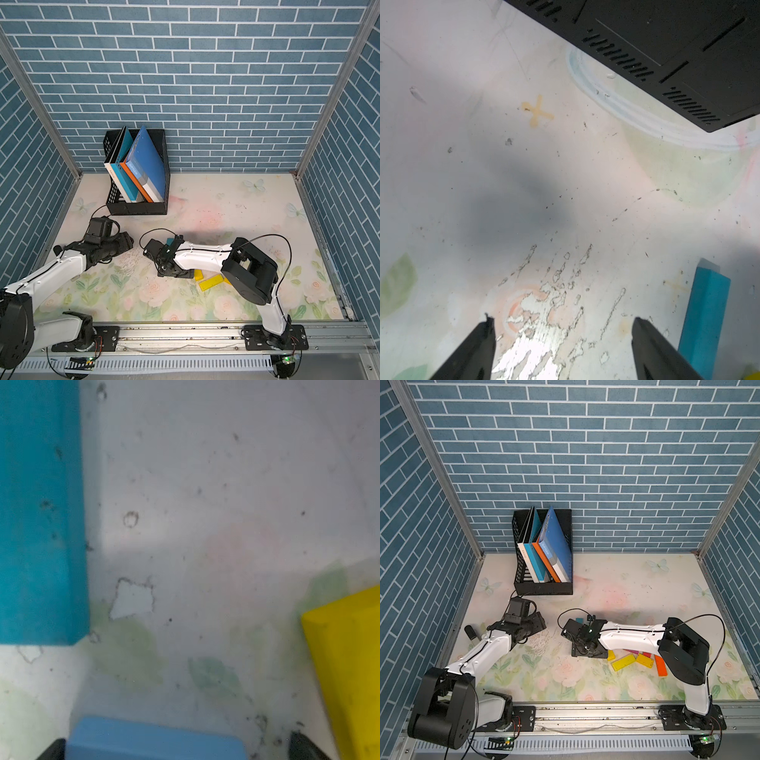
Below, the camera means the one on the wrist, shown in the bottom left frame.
Determine if the long teal block at (x=25, y=502) is positioned left of the end effector.
Answer:
Yes
Determine, in the wrist camera frame, whether the TCP must shift up or down to point straight at the long teal block at (x=25, y=502). Answer in a sentence.
Answer:
To point straight at the long teal block at (x=25, y=502), the robot's hand shifts in its camera picture up.
